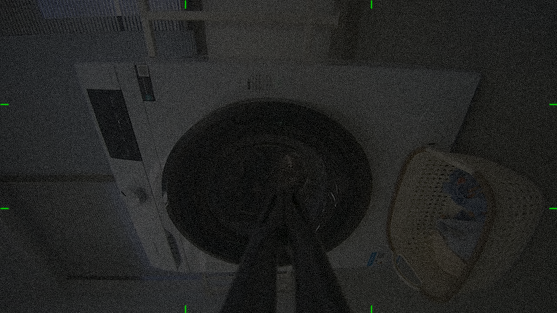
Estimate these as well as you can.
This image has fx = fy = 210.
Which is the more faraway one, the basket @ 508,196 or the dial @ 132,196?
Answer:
dial
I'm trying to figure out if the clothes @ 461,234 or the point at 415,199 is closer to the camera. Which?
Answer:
clothes @ 461,234
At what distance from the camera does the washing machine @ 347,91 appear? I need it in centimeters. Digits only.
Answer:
41.6
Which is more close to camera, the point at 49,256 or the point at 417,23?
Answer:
point at 417,23
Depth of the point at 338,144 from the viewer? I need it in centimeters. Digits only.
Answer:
42.6
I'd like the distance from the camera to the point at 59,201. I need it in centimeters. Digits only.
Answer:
181.3
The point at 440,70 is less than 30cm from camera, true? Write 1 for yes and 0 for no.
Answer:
0
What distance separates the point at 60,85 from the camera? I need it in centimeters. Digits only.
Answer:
137.8
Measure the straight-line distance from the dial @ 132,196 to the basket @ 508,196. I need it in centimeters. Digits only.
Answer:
71.2
